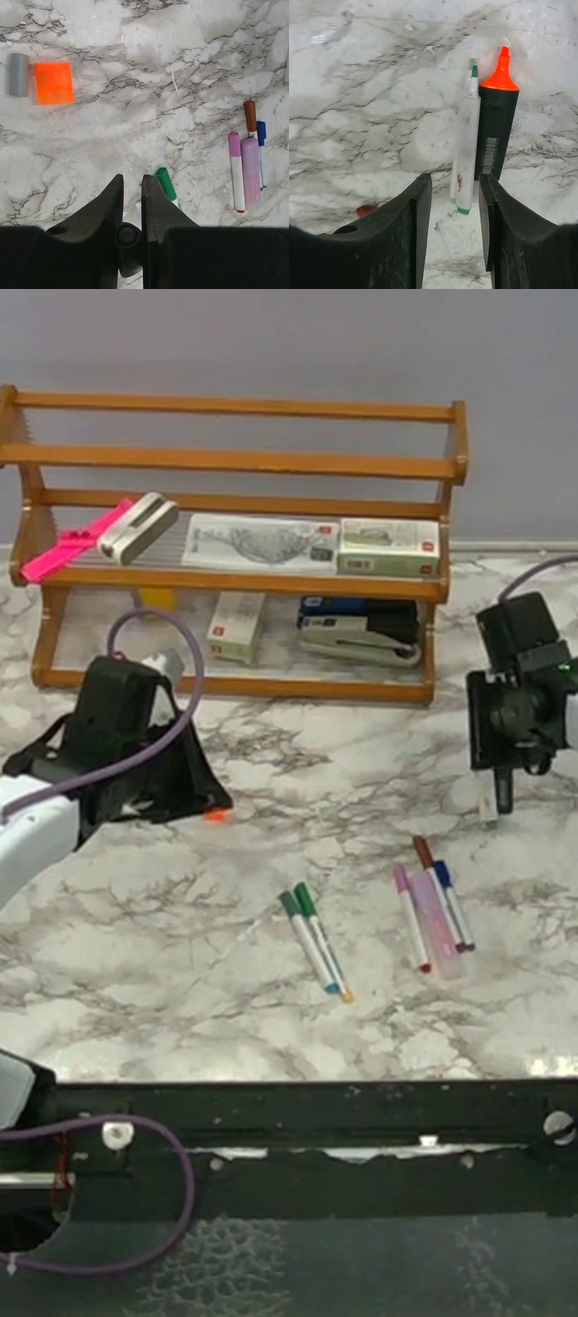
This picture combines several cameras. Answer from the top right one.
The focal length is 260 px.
Can you tell me the distance from the gripper's fingers to the white marker at (466, 138)? Use inches. Leave out the unit. -> 1.8
how far the black highlighter at (497, 129) from gripper fingers
Use inches. Leave out the unit. -> 2.1
